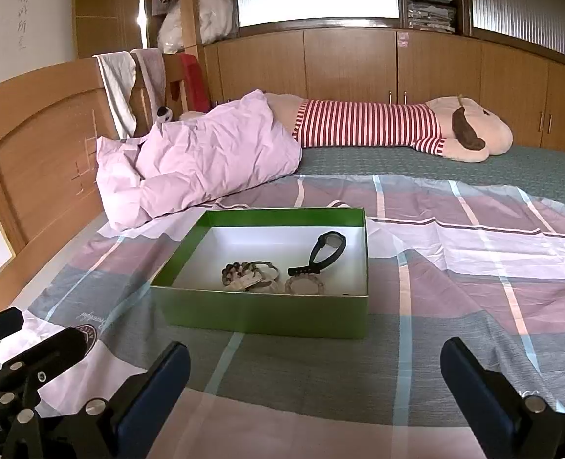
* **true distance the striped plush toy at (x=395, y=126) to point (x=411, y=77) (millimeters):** 324
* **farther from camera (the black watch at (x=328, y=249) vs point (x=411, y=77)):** point (x=411, y=77)
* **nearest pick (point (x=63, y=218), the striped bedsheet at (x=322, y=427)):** striped bedsheet at (x=322, y=427)
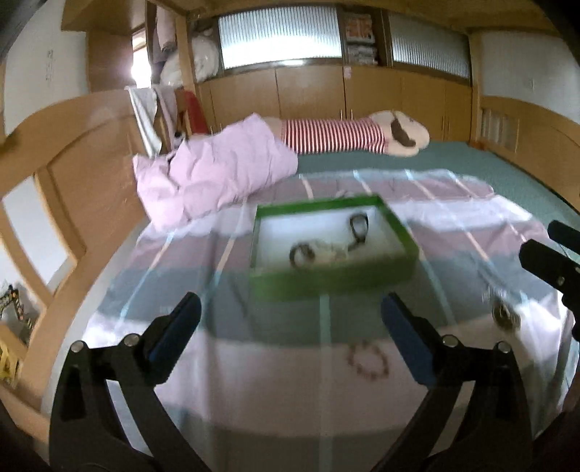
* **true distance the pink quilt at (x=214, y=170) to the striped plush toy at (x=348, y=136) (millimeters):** 689
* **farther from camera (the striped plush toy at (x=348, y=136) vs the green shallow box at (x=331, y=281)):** striped plush toy
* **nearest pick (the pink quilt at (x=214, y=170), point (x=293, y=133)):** pink quilt at (x=214, y=170)
